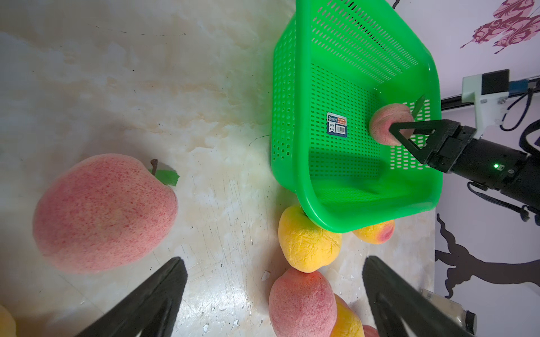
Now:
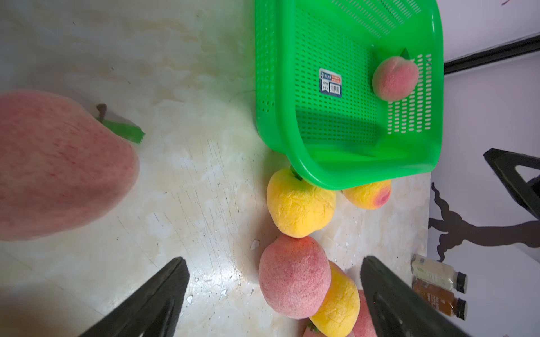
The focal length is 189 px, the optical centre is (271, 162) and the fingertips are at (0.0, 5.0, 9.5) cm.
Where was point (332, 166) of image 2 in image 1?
[337, 208]
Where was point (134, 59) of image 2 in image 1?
[176, 115]
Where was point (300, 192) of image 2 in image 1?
[310, 231]
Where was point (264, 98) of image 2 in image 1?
[279, 144]
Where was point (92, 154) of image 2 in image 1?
[153, 207]
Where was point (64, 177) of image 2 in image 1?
[134, 227]
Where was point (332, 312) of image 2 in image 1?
out of view
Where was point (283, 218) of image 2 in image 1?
[293, 254]
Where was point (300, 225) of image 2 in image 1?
[309, 261]
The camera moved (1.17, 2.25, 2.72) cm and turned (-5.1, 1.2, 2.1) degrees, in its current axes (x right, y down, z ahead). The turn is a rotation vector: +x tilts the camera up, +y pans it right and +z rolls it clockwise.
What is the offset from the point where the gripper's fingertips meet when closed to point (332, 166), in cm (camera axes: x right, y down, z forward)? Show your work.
Match in image 1: (337, 208)
Lens distortion: small, but non-square pixels can throw off triangulation
Estimated depth ≈ 17.9 cm
Right of the camera = (x - centre x) × depth / focal length = (332 - 271) × 17.9 / 189 = 5.8 cm
Down from the camera = (y - centre y) × depth / focal length = (166 - 162) × 17.9 / 189 = 0.4 cm
Offset = (right, down, depth) - fingertips = (5.8, 0.4, 17.9) - (0.0, 5.0, 9.5) = (5.8, -4.6, 8.4) cm
Would closing now pinch that exact spot? no
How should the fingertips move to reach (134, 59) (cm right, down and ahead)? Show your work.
Match in image 1: (176, 115)
Lens distortion: small
Corrected for the turn = (176, 115) rotated by (5.1, -1.2, -2.1) degrees = (166, 100)
Parallax in y = 100 - 59 = 41 px
Pixels from centre = 100 - 162 = -62 px
Depth = (focal length × move down - pixels from centre × move ahead) / parallax = (189 × 2.25 - (-62) × 2.72) / 41 = (425.25 - (-168.64)) / 41 = 593.89 / 41 = 14.5 cm
Right of the camera ≈ -10.6 cm
Down from the camera ≈ -7.5 cm
Offset = (right, down, depth) - fingertips = (-10.6, -7.5, 14.5) - (0.0, 5.0, 9.5) = (-10.6, -12.5, 5.0) cm
Would closing now pinch that exact spot? no
